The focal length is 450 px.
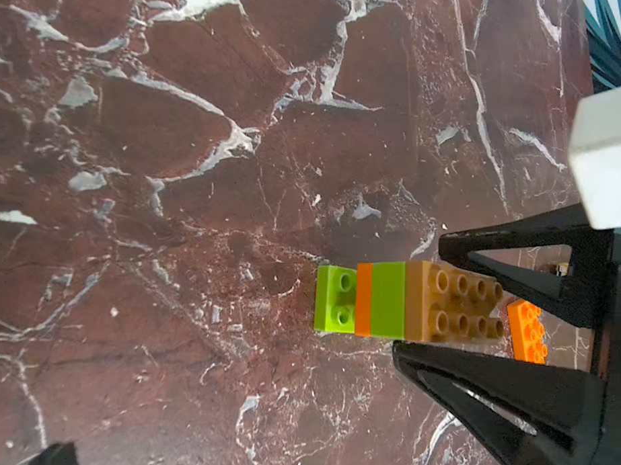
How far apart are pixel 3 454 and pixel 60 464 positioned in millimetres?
81

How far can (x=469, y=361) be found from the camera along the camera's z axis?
7.01 inches

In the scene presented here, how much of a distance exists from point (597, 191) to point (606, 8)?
66.7cm

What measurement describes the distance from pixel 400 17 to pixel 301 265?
18.9 cm

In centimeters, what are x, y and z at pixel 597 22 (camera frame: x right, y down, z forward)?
(40.3, -27.9, 63.4)

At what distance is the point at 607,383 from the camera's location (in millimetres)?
152

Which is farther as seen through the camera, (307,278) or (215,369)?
(307,278)

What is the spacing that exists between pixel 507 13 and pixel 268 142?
33.7 cm

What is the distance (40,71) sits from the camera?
159 millimetres

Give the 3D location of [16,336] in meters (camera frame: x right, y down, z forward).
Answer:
(-0.099, 0.033, 0.151)

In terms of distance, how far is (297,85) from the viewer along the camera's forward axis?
0.244 metres

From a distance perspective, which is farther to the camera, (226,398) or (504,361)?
(226,398)

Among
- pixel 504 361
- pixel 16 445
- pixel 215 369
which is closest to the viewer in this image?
pixel 16 445

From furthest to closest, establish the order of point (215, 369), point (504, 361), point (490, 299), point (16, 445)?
point (490, 299), point (215, 369), point (504, 361), point (16, 445)

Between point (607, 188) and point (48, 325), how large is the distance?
17.9cm

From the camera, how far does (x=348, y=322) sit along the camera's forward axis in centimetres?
23.7

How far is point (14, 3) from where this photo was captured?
0.508 ft

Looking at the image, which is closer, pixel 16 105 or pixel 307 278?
pixel 16 105

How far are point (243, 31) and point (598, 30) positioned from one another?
0.626 m

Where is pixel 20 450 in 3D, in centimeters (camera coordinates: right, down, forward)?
(-9.6, 6.7, 15.0)

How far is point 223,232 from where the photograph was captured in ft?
0.679

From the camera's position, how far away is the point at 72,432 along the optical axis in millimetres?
160

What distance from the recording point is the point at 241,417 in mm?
207
